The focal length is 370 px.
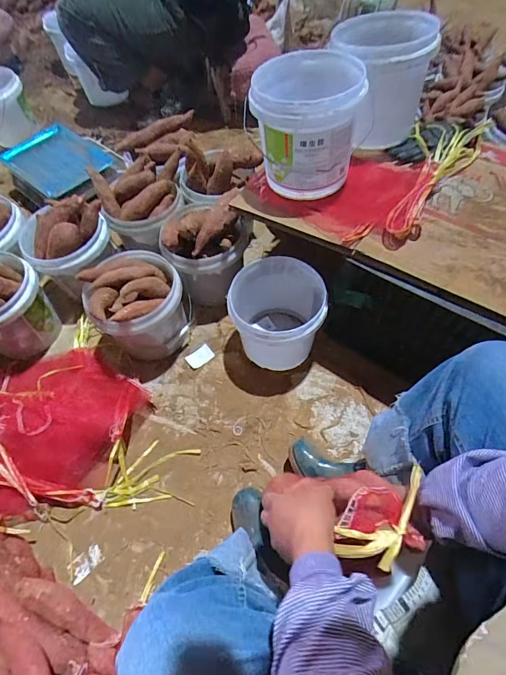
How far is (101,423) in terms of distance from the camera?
0.782m

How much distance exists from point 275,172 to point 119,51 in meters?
1.278

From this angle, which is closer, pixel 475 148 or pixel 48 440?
pixel 48 440

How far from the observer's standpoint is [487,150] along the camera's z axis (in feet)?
2.806

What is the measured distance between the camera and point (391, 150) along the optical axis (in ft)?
2.814

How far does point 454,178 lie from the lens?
0.801m

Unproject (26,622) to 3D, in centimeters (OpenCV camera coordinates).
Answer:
(-35.0, 43.9, 57.3)

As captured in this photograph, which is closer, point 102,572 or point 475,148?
point 102,572

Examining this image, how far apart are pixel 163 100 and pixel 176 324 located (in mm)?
1292

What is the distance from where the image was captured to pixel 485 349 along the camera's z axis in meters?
0.493

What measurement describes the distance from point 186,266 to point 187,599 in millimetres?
684

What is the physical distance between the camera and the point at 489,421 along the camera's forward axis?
0.441m

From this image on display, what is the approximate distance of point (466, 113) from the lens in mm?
1162

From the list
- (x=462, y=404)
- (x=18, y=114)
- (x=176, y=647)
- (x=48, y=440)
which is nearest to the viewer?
(x=176, y=647)

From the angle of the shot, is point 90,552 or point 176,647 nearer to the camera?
point 176,647

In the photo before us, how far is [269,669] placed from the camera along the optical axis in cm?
30.2

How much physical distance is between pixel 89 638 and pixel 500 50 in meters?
2.124

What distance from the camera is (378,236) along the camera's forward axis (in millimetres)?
704

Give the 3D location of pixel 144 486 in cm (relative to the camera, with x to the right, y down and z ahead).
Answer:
(-22.9, 31.4, 78.2)

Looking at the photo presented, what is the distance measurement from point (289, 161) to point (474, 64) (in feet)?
3.762

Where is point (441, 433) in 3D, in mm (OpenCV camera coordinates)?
(253, 128, 497)

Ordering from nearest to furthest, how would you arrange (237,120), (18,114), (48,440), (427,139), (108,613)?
(108,613) < (48,440) < (427,139) < (18,114) < (237,120)

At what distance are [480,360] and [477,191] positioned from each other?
49.7cm
